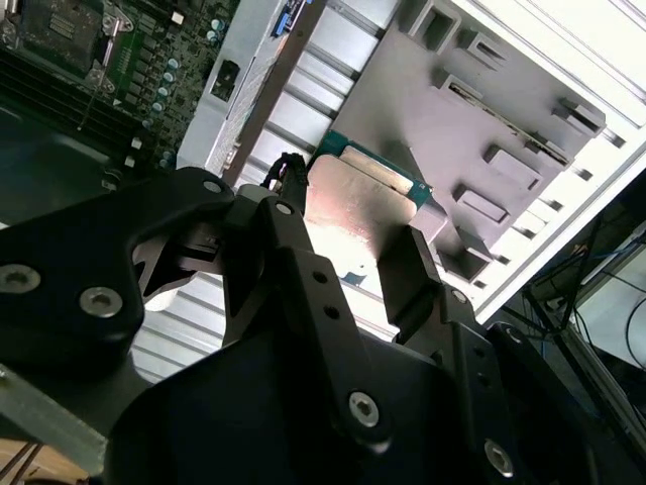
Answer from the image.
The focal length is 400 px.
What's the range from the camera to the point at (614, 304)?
135.2 centimeters
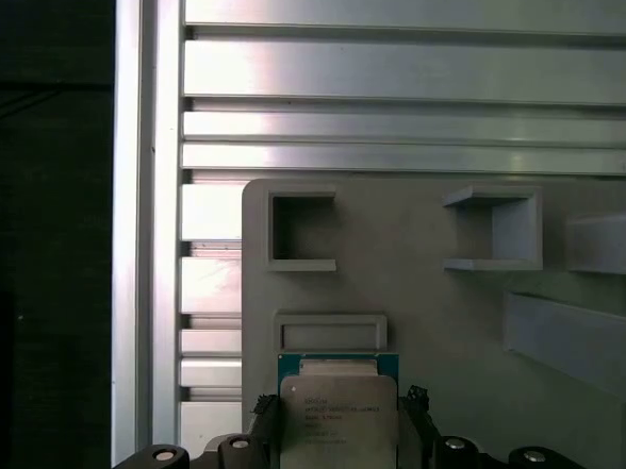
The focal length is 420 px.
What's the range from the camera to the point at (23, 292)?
104.8 centimeters
